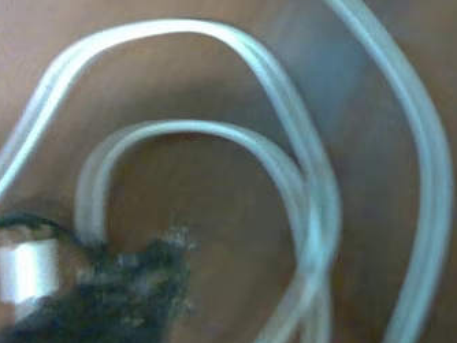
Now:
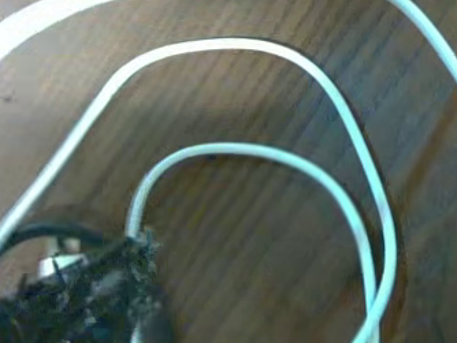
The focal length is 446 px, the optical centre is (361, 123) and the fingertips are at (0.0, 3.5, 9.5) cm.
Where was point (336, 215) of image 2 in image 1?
[271, 181]
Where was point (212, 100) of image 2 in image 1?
[160, 81]
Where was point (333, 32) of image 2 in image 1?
[268, 5]
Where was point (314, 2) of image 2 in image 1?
out of view
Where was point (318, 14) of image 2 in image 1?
out of view
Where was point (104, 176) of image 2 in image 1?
[65, 166]
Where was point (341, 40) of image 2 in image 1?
[275, 13]
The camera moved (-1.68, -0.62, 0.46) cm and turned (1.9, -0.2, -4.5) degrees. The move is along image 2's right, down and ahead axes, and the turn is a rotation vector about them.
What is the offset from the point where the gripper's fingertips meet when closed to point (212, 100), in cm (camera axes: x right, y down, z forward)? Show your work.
Match in image 1: (160, 81)
Lens distortion: small
Without the rotation = (160, 81) rotated by (-1.9, 0.2, 4.5) degrees = (166, 80)
Shift in x = 166 − 212 = -46 px
Pixels from centre = 166 − 361 = -195 px
Depth = (focal length × move right − pixels from centre × move ahead) / shift = (446 × (-1.68) − (-195) × 0.46) / (-46) = (-749.28 − (-89.7)) / (-46) = -659.58 / (-46) = 14.3 cm
Right of the camera = (x − centre x) × depth / focal length = (212 − 361) × 14.3 / 446 = -4.8 cm
Down from the camera = (y − centre y) × depth / focal length = (100 − 123) × 14.3 / 446 = -0.7 cm
Offset = (right, down, depth) − fingertips = (-4.8, -0.7, 14.3) − (0.0, 3.5, 9.5) = (-4.8, -4.2, 4.8) cm
Between the fingers? no
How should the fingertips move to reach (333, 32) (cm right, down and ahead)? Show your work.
Match in image 1: (268, 5)
Lens distortion: small
Without the rotation = (268, 5) rotated by (-1.9, 0.2, 4.5) degrees = (279, 14)
Shift in x = 279 − 333 = -54 px
Pixels from centre = 279 − 361 = -82 px
Depth = (focal length × move right − pixels from centre × move ahead) / shift = (446 × (-1.68) − (-82) × 0.46) / (-54) = (-749.28 − (-37.72)) / (-54) = -711.56 / (-54) = 13.2 cm
Right of the camera = (x − centre x) × depth / focal length = (333 − 361) × 13.2 / 446 = -0.8 cm
Down from the camera = (y − centre y) × depth / focal length = (32 − 123) × 13.2 / 446 = -2.7 cm
Offset = (right, down, depth) − fingertips = (-0.8, -2.7, 13.2) − (0.0, 3.5, 9.5) = (-0.8, -6.2, 3.7) cm
Between the fingers? no
